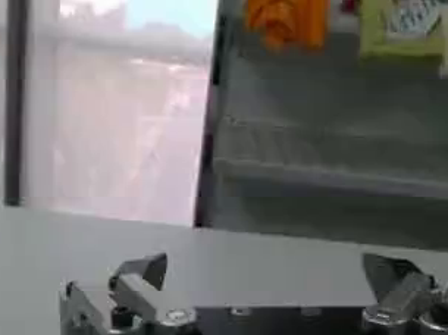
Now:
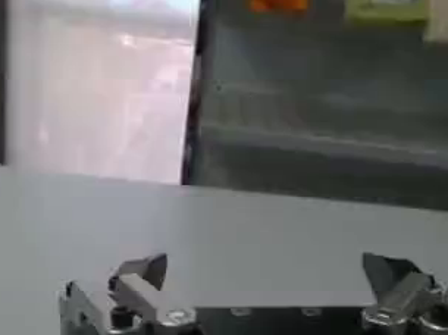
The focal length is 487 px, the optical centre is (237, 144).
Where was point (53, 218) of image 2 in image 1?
[73, 265]
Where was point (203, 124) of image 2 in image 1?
[217, 156]
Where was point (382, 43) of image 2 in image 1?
[396, 74]
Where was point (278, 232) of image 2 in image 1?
[297, 280]
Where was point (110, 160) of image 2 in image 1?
[125, 190]
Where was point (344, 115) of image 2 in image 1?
[359, 147]
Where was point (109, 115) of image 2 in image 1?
[124, 145]
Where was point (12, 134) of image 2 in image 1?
[28, 164]
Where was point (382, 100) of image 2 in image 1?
[397, 131]
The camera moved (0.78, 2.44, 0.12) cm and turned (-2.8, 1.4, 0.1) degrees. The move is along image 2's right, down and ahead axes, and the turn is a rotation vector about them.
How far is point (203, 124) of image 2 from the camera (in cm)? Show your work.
Match in image 1: (217, 156)
Lens distortion: small
Without the rotation = (217, 156) rotated by (2.8, -1.4, -0.1) degrees = (205, 132)
Parallax in y = 132 - 124 = 8 px, too small to triangulate
Depth by eye ≈ 114.9 cm
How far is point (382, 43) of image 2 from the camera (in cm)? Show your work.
Match in image 1: (396, 74)
Lens distortion: small
Without the rotation = (396, 74) rotated by (2.8, -1.4, -0.1) degrees = (384, 50)
Parallax in y = 50 - 43 = 7 px, too small to triangulate
Depth by eye ≈ 149.8 cm
